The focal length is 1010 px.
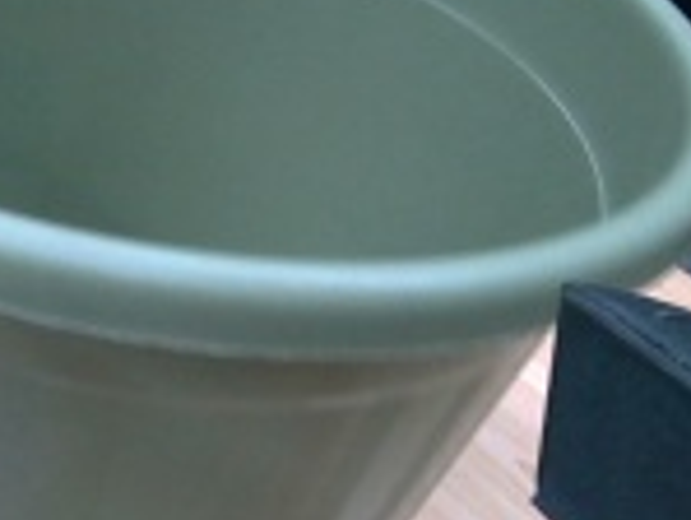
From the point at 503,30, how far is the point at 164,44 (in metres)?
0.102

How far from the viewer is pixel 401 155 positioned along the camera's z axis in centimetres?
29.4

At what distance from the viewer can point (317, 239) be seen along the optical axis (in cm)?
31.4

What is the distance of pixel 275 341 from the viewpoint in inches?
5.63

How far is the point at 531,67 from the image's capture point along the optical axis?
0.881 feet

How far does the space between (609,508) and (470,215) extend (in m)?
0.179

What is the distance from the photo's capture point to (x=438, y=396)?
178mm

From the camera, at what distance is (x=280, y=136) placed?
1.034 feet

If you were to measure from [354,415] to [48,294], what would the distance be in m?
0.057

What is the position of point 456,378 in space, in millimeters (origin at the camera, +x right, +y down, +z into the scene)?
(17, 20, 175)

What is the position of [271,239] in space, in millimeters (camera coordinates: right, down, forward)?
(-24, -7, 322)

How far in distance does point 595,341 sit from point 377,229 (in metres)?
0.202

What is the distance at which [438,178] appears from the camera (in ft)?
0.933

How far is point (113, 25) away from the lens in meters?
0.306

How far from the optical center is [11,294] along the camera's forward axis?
0.437 feet

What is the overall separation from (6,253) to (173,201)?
197 millimetres

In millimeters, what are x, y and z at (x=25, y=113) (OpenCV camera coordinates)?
(-100, -46, 305)
